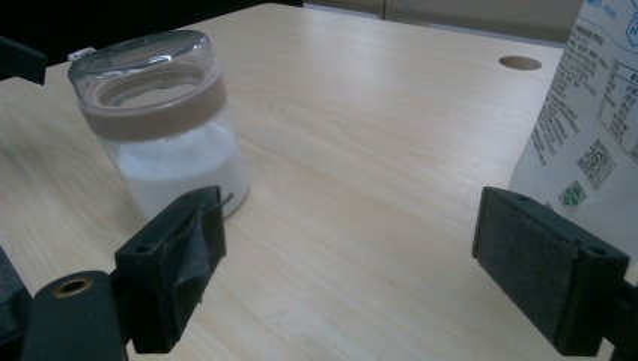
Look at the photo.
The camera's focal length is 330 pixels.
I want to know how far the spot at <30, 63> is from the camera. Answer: 254 millimeters
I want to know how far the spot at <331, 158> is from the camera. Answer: 274 millimeters
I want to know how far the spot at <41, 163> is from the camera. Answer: 299 millimeters
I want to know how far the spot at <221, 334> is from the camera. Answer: 165 millimeters
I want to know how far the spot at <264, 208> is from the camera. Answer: 235 millimeters
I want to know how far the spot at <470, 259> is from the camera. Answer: 190 millimeters
